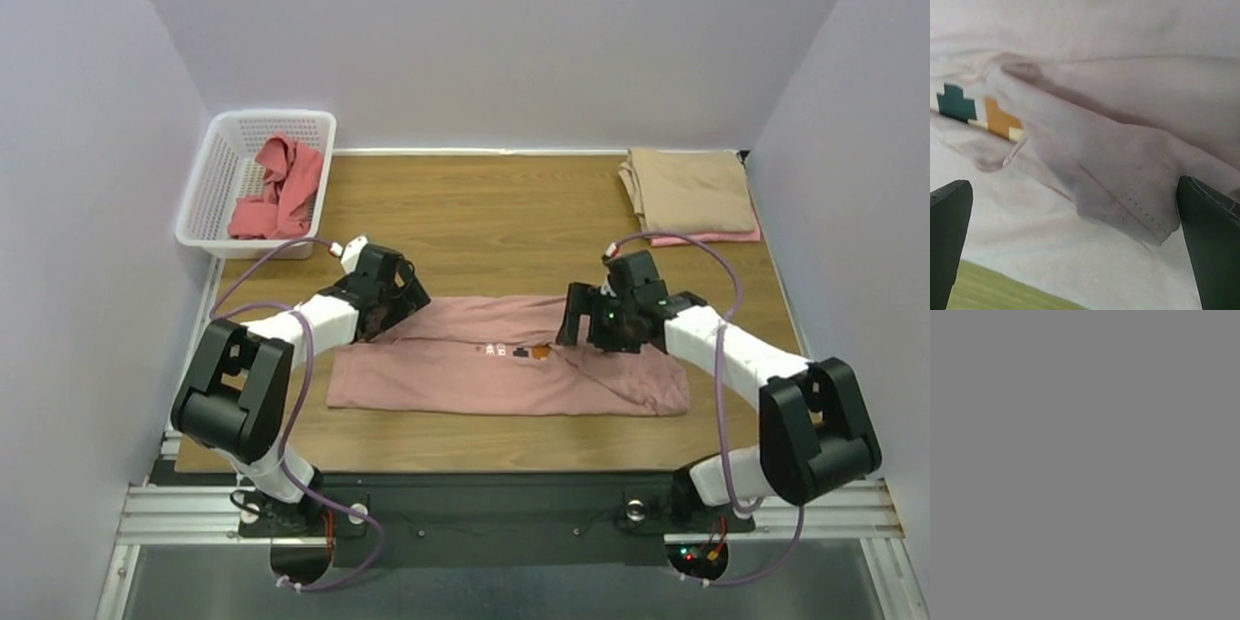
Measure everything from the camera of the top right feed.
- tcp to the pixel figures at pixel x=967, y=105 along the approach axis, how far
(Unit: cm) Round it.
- 7 centimetres.
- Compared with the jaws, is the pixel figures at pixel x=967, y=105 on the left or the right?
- Left.
